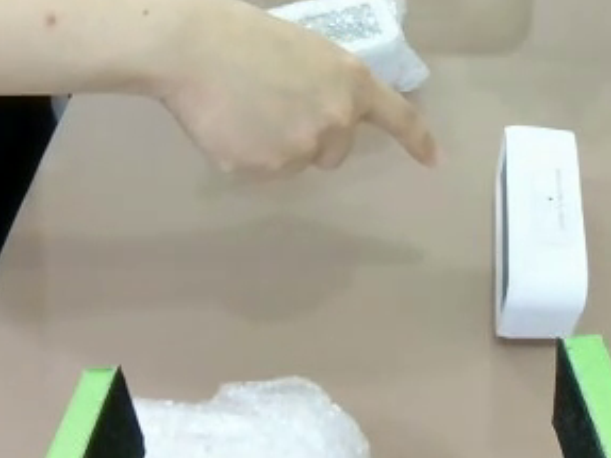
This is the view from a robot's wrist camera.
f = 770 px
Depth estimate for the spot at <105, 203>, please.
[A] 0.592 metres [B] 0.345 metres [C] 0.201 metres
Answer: [A]
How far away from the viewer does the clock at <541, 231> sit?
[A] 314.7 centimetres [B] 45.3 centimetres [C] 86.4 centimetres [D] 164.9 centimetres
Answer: [B]
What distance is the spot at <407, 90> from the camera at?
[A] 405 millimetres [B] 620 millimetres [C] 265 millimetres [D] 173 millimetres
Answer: [B]
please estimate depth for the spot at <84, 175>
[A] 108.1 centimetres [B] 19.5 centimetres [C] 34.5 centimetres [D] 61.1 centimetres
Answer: [D]
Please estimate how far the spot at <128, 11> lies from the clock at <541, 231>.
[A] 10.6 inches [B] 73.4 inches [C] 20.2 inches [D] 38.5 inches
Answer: [A]
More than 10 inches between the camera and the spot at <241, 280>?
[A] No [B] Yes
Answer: [B]
